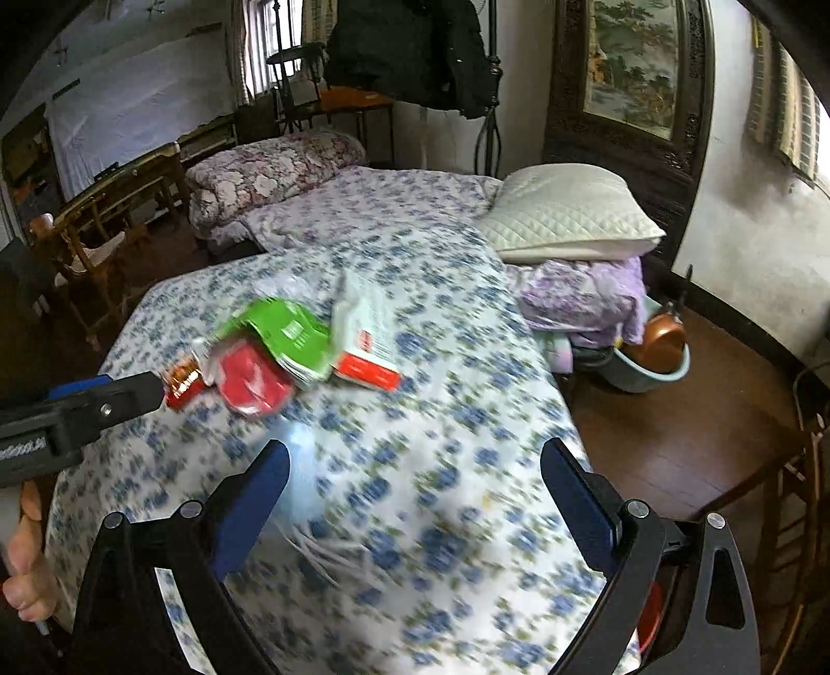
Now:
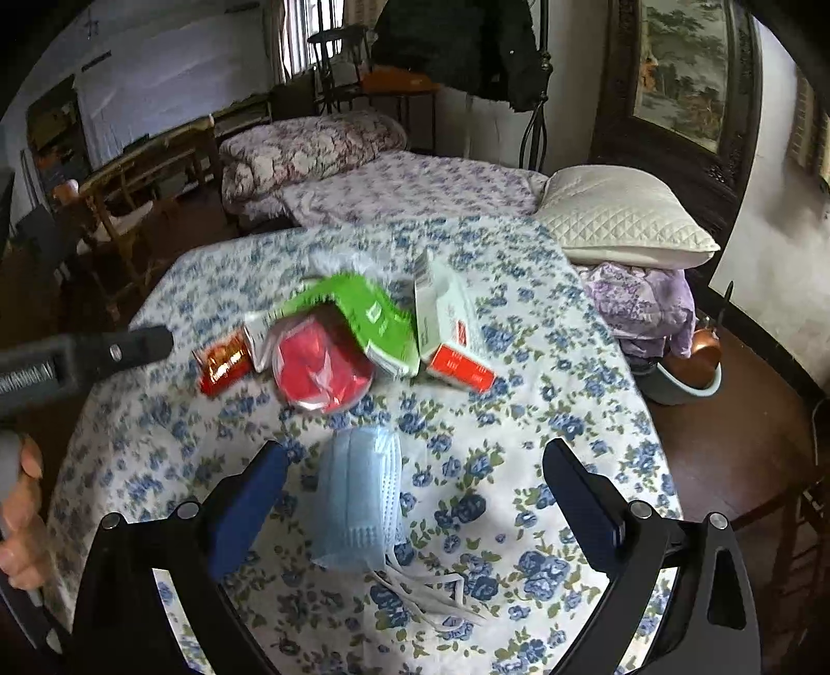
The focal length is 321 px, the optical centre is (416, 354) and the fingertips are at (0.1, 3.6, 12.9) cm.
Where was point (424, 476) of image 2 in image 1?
[339, 464]
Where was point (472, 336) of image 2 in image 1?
[378, 343]
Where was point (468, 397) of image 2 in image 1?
[377, 396]
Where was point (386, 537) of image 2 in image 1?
[302, 513]
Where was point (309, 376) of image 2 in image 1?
[245, 386]
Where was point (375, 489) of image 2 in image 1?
[294, 475]
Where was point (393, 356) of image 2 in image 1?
[304, 365]
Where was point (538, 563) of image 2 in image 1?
[437, 539]
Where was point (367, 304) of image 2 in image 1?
[283, 324]
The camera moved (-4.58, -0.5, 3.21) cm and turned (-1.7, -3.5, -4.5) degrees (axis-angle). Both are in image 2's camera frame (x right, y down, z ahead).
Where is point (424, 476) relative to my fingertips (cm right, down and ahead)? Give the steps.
Same point in image 1: (339, 464)
Lens distortion: too large to triangulate
Estimated depth: about 16.0 cm
Right of the camera: about 0.5 cm
Down from the camera: about 6.4 cm
Offset = (right, down, depth) - fingertips = (0.5, 6.4, 16.0) - (0.1, 3.6, 12.9) = (0.4, 2.8, 3.1) cm
Between the fingers? no
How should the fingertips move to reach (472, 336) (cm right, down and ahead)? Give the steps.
Same point in image 1: (378, 343)
Lens distortion: small
Corrected for the turn = (378, 343) rotated by (1.7, 3.5, 4.5) degrees = (399, 331)
Parallax in x = 399 - 472 = -73 px
Pixels from centre = 399 - 416 = -17 px
Depth = (focal length * move right - pixels from centre * move ahead) / parallax = (321 * (-4.58) - (-17) * 3.21) / (-73) = (-1470.18 - (-54.57)) / (-73) = -1415.61 / (-73) = 19.4 cm
Right of the camera = (x - centre x) * depth / focal length = (472 - 416) * 19.4 / 321 = 3.4 cm
Down from the camera = (y - centre y) * depth / focal length = (336 - 354) * 19.4 / 321 = -1.1 cm
Offset = (right, down, depth) - fingertips = (3.4, -1.1, 19.4) - (0.1, 3.6, 12.9) = (3.3, -4.7, 6.5) cm
Between the fingers? no
